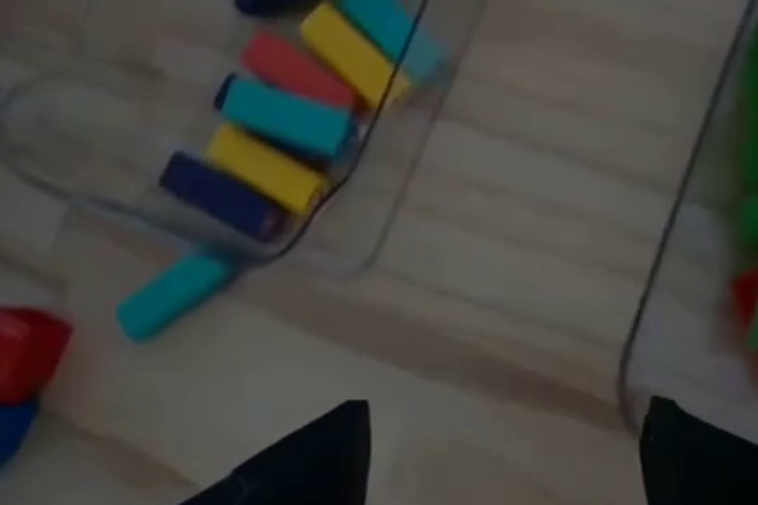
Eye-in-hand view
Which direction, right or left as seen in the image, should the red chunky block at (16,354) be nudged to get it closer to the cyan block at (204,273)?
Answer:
right
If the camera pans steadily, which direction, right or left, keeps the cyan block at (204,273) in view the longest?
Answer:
left
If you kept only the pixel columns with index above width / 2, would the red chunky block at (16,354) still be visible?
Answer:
no
